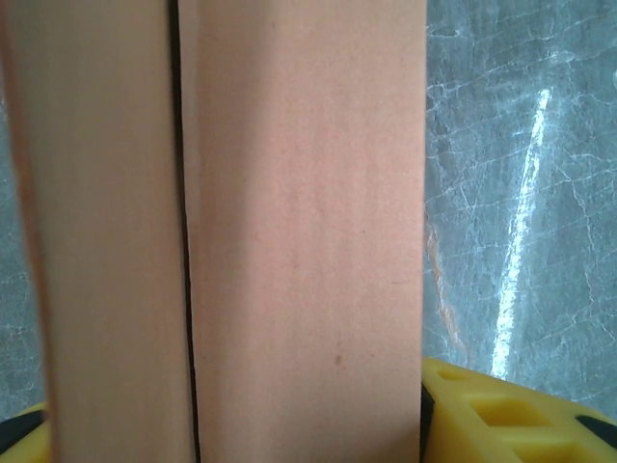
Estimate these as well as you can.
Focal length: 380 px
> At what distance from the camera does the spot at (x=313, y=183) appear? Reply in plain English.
Seen from the camera, the spot at (x=313, y=183) lies at a depth of 0.059 metres.
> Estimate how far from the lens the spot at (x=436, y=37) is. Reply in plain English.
In camera coordinates, the spot at (x=436, y=37) has a depth of 0.156 metres.
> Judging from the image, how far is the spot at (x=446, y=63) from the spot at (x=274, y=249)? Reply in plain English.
The spot at (x=446, y=63) and the spot at (x=274, y=249) sit about 0.137 metres from each other.
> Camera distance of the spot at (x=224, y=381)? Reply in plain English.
The spot at (x=224, y=381) is at a depth of 0.062 metres.
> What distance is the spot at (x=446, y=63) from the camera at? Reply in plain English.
The camera sees the spot at (x=446, y=63) at a depth of 0.156 metres.
